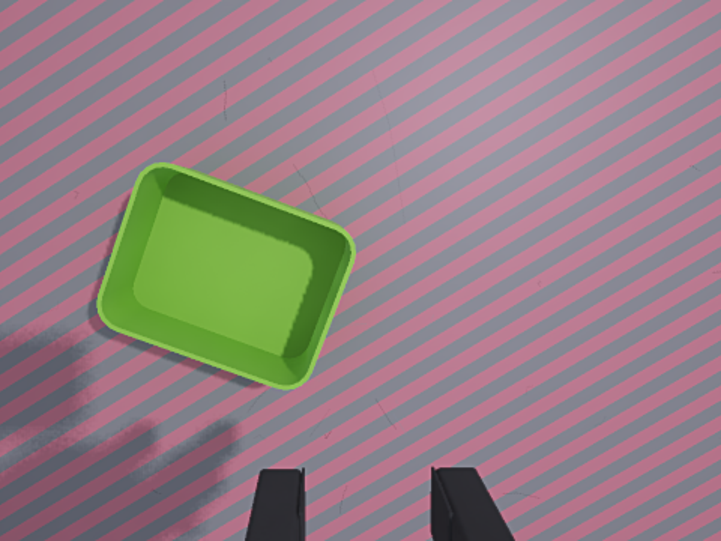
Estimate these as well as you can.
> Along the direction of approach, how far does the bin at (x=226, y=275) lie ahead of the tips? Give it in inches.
The bin at (x=226, y=275) is 7.5 inches ahead.
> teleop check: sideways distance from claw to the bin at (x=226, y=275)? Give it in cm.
Something like 6.4 centimeters left.
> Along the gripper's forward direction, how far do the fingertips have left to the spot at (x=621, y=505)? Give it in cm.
I'd say 19.3 centimeters.
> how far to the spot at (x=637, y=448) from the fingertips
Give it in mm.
Roughly 274 millimeters.
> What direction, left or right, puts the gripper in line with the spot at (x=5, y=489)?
left
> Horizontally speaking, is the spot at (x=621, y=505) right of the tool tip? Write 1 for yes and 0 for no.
1
